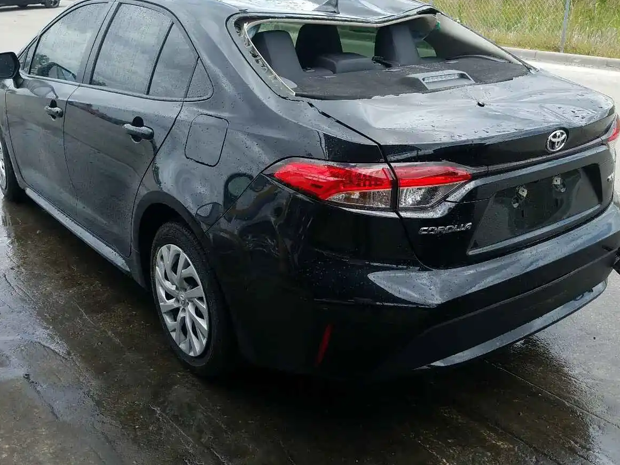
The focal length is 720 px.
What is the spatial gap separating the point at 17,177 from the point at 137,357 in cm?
230

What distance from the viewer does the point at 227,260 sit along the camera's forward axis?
2.73m

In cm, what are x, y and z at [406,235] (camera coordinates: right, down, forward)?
(32, 1, 241)

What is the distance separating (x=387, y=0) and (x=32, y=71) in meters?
2.35

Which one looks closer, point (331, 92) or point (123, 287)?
point (331, 92)

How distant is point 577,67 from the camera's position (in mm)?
12882

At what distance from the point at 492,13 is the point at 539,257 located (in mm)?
14903

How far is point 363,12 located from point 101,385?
210 cm

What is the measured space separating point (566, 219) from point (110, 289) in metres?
2.56

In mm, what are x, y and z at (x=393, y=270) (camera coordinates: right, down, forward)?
(283, 128, 2446)

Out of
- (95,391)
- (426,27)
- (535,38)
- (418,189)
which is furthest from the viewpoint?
(535,38)

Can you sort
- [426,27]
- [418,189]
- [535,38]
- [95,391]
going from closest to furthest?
[418,189] < [95,391] < [426,27] < [535,38]

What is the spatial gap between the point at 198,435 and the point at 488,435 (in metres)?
1.14

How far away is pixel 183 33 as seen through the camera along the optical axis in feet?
10.5

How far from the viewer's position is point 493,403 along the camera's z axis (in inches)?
121

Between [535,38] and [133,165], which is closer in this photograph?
[133,165]

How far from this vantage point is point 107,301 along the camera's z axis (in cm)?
402

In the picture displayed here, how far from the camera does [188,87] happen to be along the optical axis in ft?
10.1

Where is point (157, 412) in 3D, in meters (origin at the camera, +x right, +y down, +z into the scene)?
(-0.63, 0.74, 3.02)

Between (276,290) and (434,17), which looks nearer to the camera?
(276,290)

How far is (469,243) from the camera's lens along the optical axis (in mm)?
2510

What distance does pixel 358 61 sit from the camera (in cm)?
335

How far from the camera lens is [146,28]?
3.49 meters
